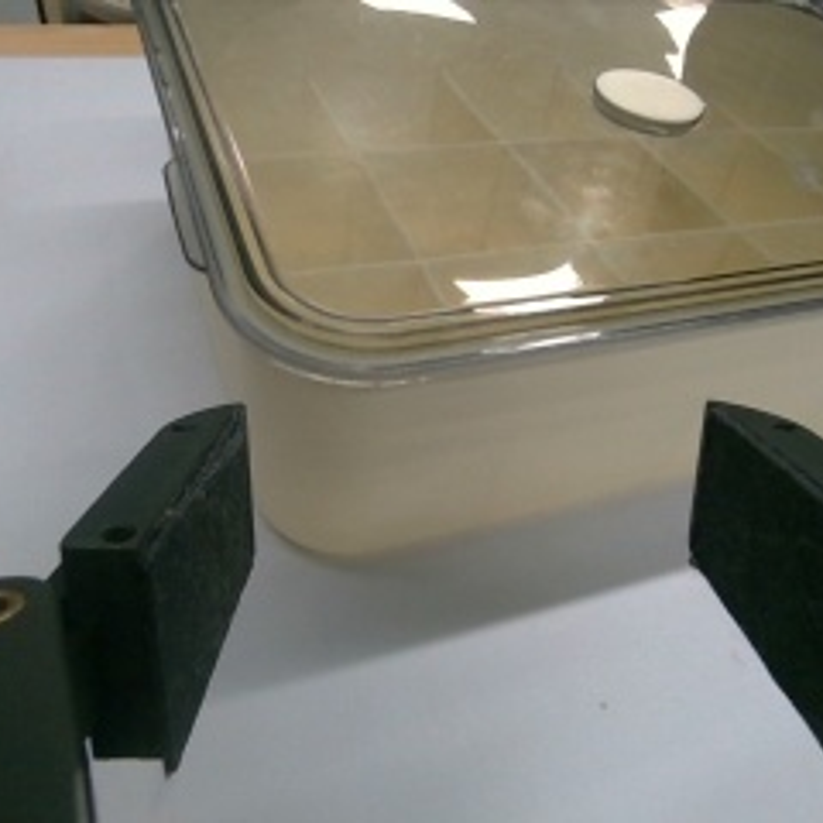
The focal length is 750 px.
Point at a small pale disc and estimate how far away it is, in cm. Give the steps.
Position in the image: (646, 101)
Edges: (594, 91), (701, 112)
Span in the image = √((701 − 594)² + (112 − 91)²) = 109 px
Actual span ≈ 3.4 cm
Depth = focal length × actual span / span in the image = 750 × 3.4 / 109 = 23.4 cm
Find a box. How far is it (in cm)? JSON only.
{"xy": [516, 269], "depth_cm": 21.9}
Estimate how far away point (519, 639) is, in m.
0.19
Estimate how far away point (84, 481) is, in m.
0.21
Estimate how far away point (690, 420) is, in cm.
20.1
